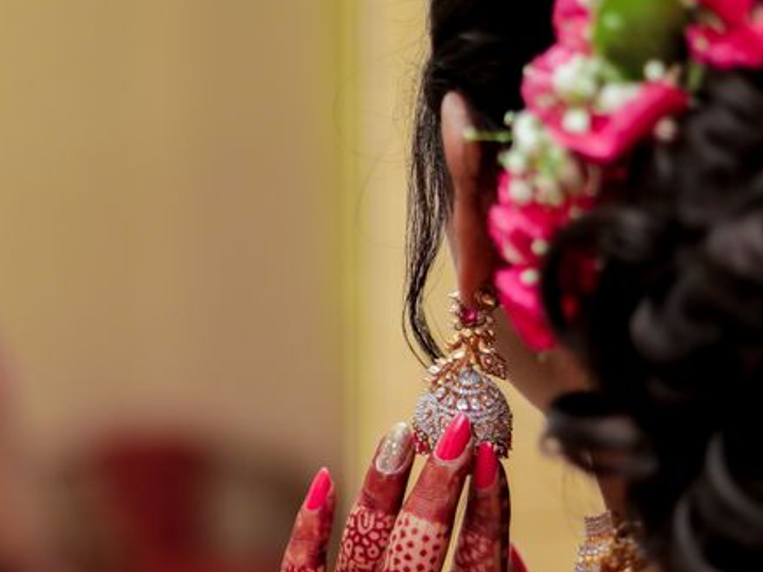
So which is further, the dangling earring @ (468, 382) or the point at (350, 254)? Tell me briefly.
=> The point at (350, 254) sits farther back.
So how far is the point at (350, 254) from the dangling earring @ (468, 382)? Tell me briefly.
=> Just about 0.294 metres.
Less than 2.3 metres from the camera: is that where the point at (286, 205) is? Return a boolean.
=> True
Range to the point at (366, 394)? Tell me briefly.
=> About 1.093 metres.
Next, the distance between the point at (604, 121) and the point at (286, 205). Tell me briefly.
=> My estimate is 0.402 metres.
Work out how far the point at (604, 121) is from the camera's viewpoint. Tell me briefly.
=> It's roughly 0.661 metres from the lens.
